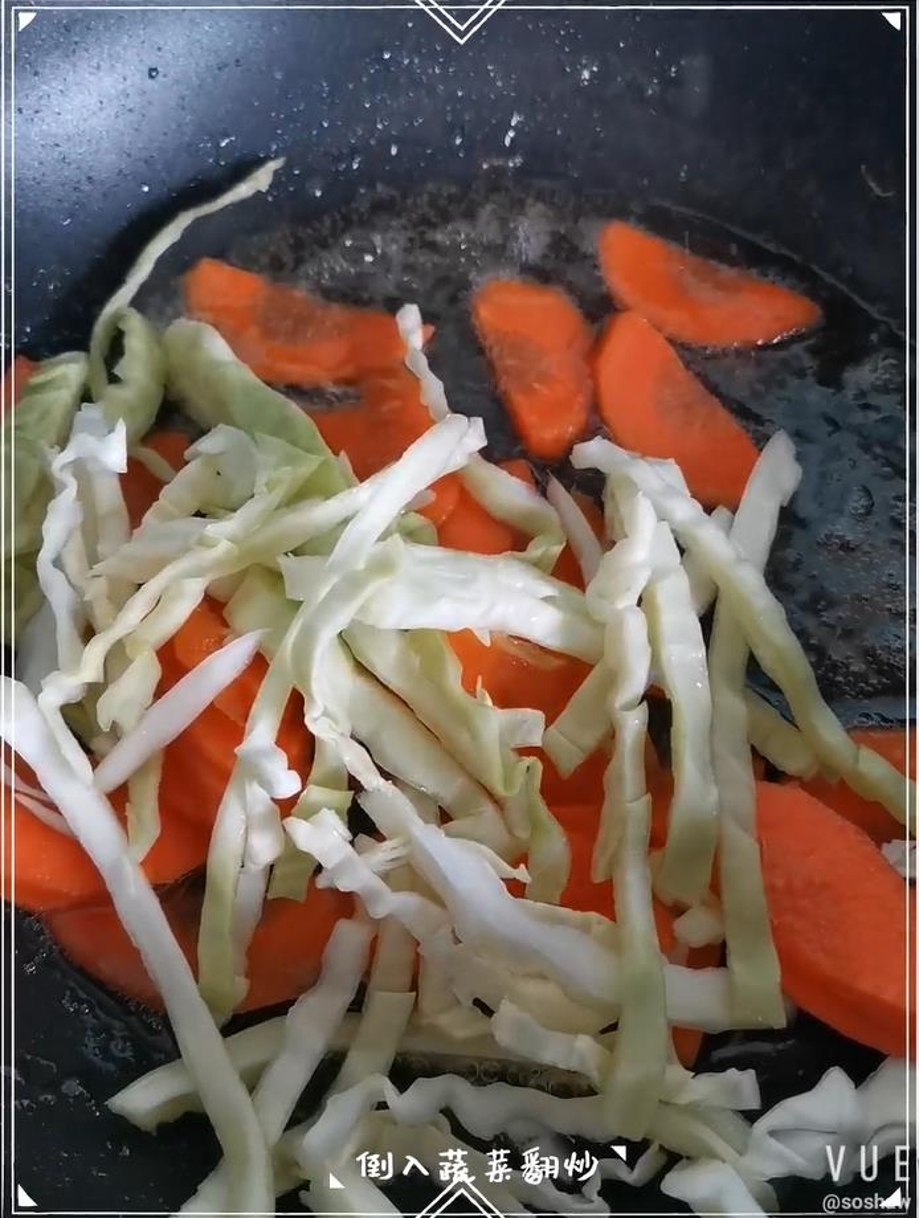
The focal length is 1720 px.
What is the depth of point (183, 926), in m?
0.254
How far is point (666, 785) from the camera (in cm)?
25.8
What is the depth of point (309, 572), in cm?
25.1
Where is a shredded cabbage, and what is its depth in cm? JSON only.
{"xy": [735, 749], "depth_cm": 25.5}
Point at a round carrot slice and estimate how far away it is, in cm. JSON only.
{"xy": [268, 948], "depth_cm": 25.1}
